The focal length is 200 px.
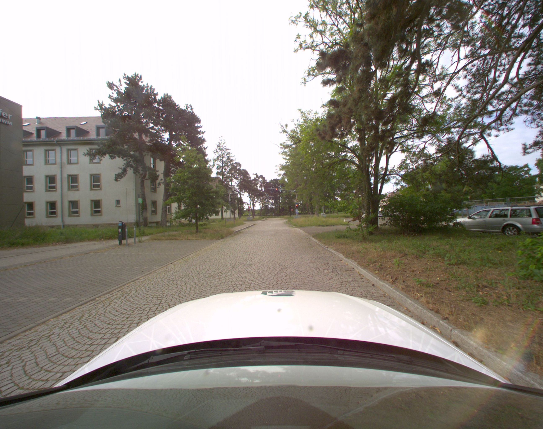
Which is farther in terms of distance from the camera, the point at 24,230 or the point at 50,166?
the point at 50,166

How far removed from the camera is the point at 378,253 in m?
5.96

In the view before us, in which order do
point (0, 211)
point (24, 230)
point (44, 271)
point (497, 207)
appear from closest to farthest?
point (44, 271), point (497, 207), point (24, 230), point (0, 211)

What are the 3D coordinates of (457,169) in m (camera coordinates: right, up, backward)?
(8.28, 1.98, -9.23)

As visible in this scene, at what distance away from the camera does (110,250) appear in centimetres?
1061

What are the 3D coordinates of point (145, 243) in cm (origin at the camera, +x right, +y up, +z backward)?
(-828, -190, -1292)

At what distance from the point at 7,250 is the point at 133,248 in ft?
19.5

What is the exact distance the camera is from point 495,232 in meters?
9.95

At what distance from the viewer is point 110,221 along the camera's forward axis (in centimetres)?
2710

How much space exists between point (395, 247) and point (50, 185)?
132 ft

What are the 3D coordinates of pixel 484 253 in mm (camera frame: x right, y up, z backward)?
(4576, -880, -4448)

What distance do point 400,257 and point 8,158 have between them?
80.8ft

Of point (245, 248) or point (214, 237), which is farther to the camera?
point (214, 237)

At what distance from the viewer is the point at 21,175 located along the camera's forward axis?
15107 mm

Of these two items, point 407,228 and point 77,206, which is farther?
point 77,206

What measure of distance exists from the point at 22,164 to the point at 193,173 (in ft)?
39.6

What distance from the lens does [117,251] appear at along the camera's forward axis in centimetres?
1027

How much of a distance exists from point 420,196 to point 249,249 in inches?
405

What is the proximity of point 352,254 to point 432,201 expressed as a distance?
22.9 ft

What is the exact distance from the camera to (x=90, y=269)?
22.1 ft

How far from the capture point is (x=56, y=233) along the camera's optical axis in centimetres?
1353

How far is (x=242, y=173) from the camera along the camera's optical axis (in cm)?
6043

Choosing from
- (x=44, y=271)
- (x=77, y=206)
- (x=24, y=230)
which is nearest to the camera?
(x=44, y=271)
